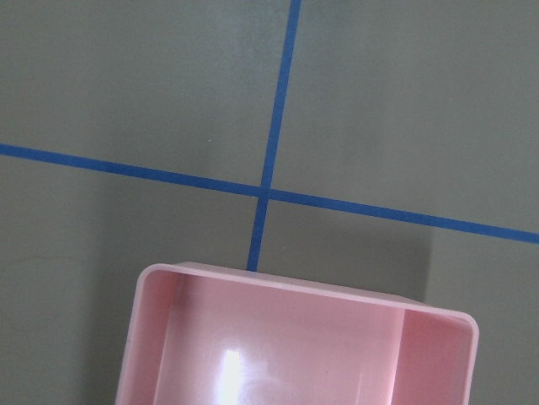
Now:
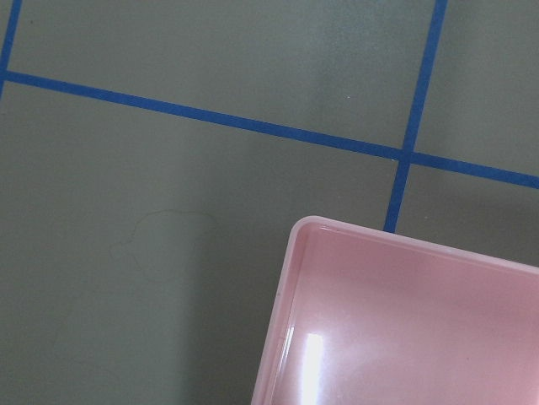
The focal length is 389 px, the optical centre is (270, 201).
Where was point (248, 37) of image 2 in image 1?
[110, 83]
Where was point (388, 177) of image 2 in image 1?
[249, 213]
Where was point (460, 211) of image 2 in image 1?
[313, 240]
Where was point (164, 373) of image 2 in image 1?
out of view
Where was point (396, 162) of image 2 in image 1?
[256, 199]
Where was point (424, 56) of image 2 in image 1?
[275, 102]
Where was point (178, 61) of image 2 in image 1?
[38, 106]
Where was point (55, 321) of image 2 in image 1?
out of view
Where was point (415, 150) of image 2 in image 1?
[272, 187]
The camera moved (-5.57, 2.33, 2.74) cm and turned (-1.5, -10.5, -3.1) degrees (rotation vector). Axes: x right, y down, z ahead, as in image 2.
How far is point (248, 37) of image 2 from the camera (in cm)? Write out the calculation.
Match in image 1: (110, 83)
Lens distortion: small
With the camera's turn undone = (110, 83) rotated by (1.5, 10.5, 3.1) degrees = (194, 72)
Disparity in x = 194 - 248 = -54 px
Pixels from centre = 194 - 270 = -76 px
Depth = (focal length · move right - pixels from centre · move ahead) / disparity = (389 · (-5.57) - (-76) · 2.74) / (-54) = (-2166.73 - (-208.24)) / (-54) = -1958.49 / (-54) = 36.3 cm
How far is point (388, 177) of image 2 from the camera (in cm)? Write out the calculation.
Match in image 1: (249, 213)
Lens distortion: small
With the camera's turn undone = (249, 213) rotated by (1.5, 10.5, 3.1) degrees = (320, 204)
Disparity in x = 320 - 388 = -68 px
Pixels from centre = 320 - 270 = 50 px
Depth = (focal length · move right - pixels from centre · move ahead) / disparity = (389 · (-5.57) - 50 · 2.74) / (-68) = (-2166.73 - 137) / (-68) = -2303.73 / (-68) = 33.9 cm
